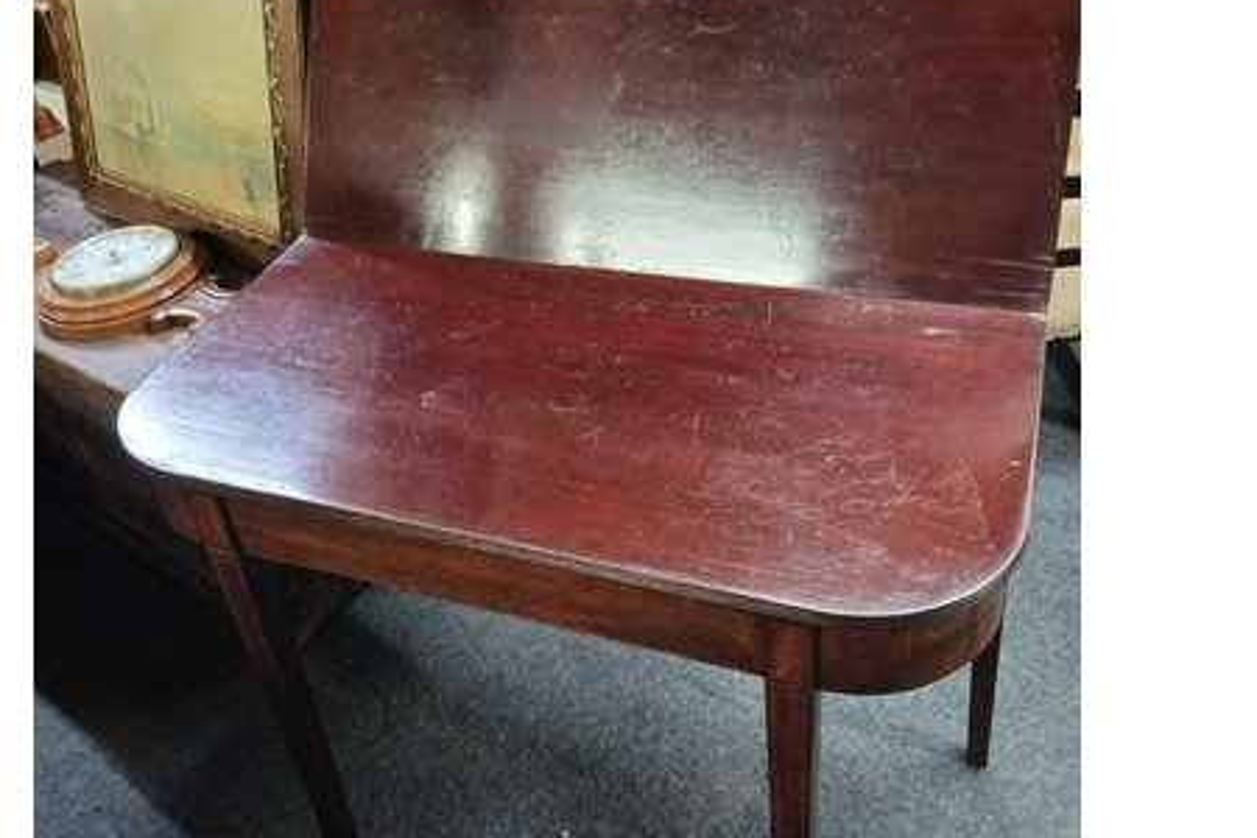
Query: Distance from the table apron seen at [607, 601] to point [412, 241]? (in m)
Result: My estimate is 0.697 m.
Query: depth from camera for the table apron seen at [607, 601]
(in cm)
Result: The depth is 160.6 cm.
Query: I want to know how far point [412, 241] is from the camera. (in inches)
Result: It's roughly 83.4 in from the lens.
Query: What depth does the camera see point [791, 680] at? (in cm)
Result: Looks like 156.7 cm.
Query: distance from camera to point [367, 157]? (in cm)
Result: I'd say 214.0 cm.
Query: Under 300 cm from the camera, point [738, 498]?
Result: yes
